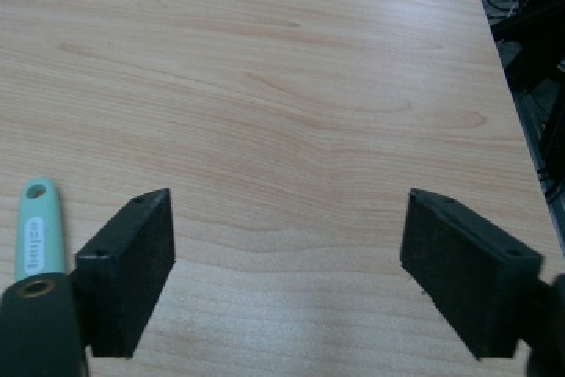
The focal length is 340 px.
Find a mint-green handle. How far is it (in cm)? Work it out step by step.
Position in the image: (40, 239)
Edge pixels: (16, 229), (61, 229)
Apparent size = 61 − 16 = 45 px
True size ≈ 1.7 cm
Distance = focal length × true size ÷ apparent size = 340 × 1.7 ÷ 45 = 12.8 cm
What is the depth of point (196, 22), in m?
0.226
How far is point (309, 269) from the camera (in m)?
0.143
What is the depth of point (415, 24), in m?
0.241
